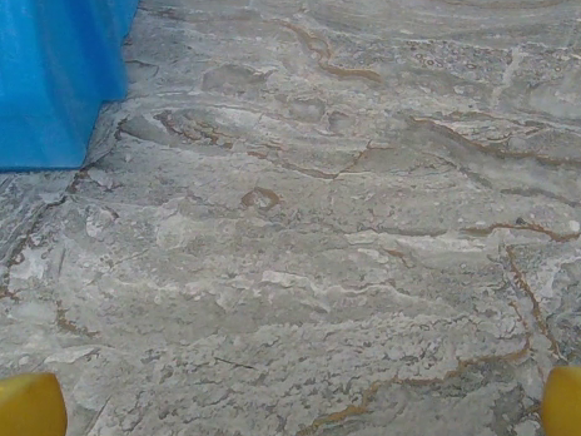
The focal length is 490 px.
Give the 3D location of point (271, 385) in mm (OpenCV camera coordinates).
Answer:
(-6, 52, 152)

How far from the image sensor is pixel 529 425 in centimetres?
14.5

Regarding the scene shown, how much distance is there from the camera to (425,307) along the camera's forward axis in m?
0.168

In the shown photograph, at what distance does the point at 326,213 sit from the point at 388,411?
0.250 ft

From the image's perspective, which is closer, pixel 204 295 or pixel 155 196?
pixel 204 295

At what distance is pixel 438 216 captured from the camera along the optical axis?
19.1 cm

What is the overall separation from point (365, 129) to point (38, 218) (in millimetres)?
140

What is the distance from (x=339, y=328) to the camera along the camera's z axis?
163 mm

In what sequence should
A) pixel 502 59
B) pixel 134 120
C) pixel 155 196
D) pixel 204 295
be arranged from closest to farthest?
pixel 204 295 → pixel 155 196 → pixel 134 120 → pixel 502 59

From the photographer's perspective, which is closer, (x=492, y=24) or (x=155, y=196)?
(x=155, y=196)

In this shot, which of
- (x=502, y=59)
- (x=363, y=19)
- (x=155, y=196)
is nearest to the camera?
(x=155, y=196)

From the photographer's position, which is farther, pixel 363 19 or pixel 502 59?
pixel 363 19

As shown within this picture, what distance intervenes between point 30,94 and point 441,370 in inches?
6.11

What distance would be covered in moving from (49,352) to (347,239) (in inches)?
4.25

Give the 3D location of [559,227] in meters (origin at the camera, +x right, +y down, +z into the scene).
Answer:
(0.105, 0.004, 0.188)

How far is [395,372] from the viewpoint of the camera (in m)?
0.154

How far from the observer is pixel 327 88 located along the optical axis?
0.776ft

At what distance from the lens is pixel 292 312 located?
16.7cm

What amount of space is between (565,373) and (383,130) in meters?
0.149

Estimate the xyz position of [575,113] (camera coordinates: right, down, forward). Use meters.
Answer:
(0.136, -0.050, 0.228)

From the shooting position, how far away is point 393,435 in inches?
5.65

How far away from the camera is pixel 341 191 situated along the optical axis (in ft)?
0.650

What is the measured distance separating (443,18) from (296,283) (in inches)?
7.52
